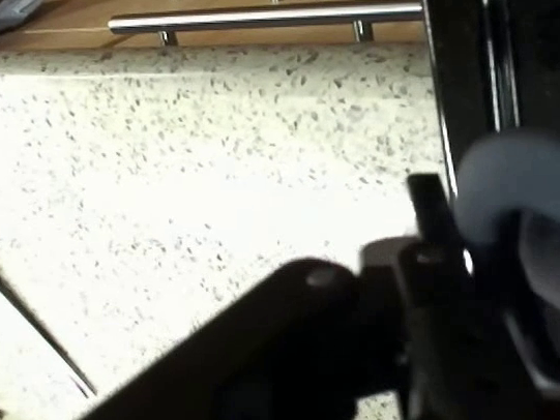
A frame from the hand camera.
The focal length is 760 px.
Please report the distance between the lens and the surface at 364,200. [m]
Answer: 0.308 m
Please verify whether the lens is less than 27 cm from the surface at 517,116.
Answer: yes
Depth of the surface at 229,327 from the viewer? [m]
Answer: 0.110 m
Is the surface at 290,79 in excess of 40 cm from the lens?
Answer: no
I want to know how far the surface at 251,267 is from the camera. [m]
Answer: 0.367 m
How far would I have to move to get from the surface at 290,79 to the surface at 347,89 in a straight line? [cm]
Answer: 2.6 cm
